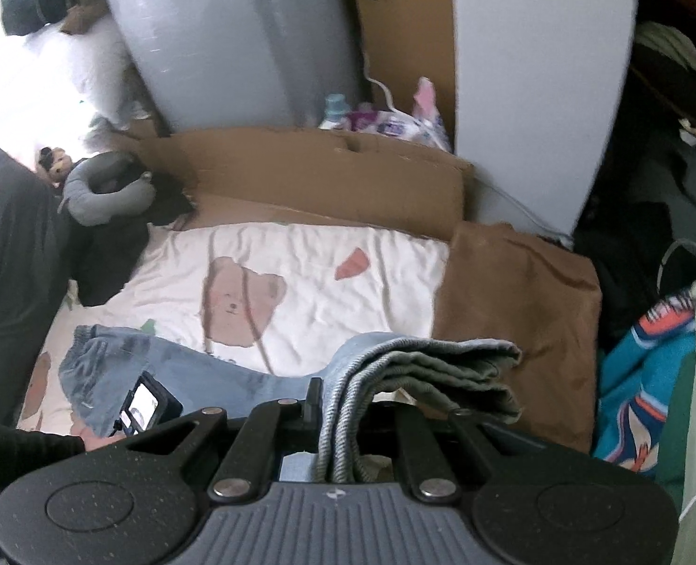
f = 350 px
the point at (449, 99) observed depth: 72.5 cm
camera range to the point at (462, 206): 57.6 cm
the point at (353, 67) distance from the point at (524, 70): 53.0 cm
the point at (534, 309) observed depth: 46.1 cm
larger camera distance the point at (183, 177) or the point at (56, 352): The point at (183, 177)
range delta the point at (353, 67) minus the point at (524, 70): 40.3 cm
